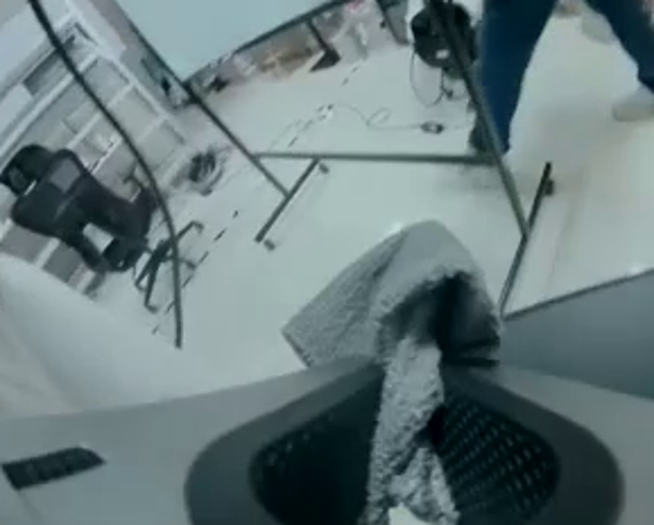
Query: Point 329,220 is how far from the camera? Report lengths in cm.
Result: 159 cm
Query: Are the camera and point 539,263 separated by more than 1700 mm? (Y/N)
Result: N
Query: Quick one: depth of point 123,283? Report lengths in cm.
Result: 272 cm
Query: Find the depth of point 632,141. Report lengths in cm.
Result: 84 cm
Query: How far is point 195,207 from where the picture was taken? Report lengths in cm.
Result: 266 cm
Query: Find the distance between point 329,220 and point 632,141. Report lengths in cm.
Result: 131 cm
